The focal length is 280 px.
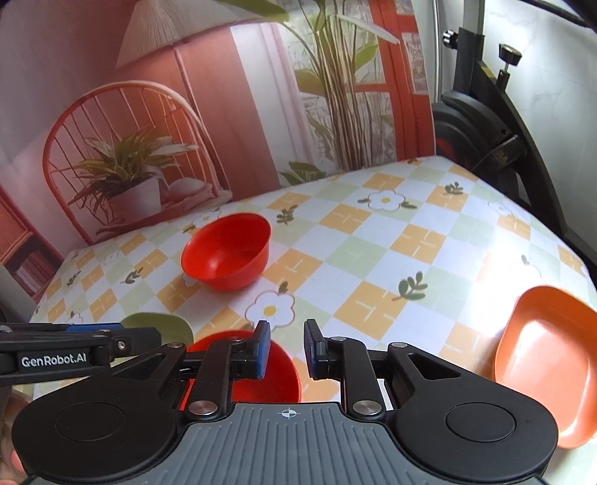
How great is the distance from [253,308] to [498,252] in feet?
1.000

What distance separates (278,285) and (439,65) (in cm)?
93.4

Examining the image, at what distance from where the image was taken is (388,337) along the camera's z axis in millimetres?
243

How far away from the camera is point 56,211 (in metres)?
0.524

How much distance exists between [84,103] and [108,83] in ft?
0.222

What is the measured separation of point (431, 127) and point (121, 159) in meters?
0.708

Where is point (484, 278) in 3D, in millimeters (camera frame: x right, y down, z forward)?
(218, 19, 250)

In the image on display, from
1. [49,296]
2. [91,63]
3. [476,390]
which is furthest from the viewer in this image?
[49,296]

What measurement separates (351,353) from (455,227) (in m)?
0.311

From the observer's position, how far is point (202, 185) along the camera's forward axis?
0.603 meters

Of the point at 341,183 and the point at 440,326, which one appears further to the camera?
the point at 341,183

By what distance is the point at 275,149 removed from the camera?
0.569 metres

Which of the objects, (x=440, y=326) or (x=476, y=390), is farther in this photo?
(x=440, y=326)

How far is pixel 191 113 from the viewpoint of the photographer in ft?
1.568

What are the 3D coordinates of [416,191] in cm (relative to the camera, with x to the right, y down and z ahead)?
(20.1, -10.5, 38.6)

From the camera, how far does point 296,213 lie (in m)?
0.421

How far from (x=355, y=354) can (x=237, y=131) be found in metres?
0.550

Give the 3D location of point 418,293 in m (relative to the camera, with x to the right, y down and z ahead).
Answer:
(0.138, 0.034, 0.267)

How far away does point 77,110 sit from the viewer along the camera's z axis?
1.262 feet

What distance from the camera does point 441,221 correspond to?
0.328 meters

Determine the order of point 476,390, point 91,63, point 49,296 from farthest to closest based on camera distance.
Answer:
point 49,296
point 91,63
point 476,390

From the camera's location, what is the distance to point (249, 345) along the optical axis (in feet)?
0.326

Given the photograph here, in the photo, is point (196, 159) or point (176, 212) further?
point (176, 212)
